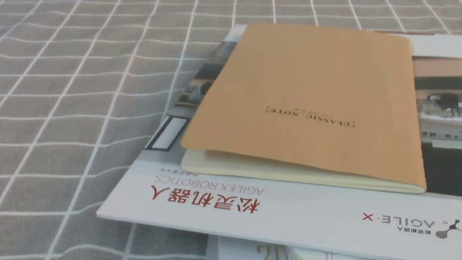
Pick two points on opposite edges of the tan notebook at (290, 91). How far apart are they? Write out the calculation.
Actual size: about 14.3 cm
Edges: (216, 79), (417, 113)
Size in pixels = sqrt((417 - 216)^2 + (113 - 79)^2) = 204 px
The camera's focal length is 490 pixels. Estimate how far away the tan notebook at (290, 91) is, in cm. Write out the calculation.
Distance from the camera = focal length * actual size / size in pixels = 490 * 14.3 / 204 = 34.3 cm
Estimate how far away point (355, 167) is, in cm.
29.1
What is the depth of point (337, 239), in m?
0.26
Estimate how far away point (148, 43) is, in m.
0.54
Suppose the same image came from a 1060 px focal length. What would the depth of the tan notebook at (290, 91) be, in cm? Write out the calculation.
Distance from the camera = focal length * actual size / size in pixels = 1060 * 14.3 / 204 = 74.3 cm
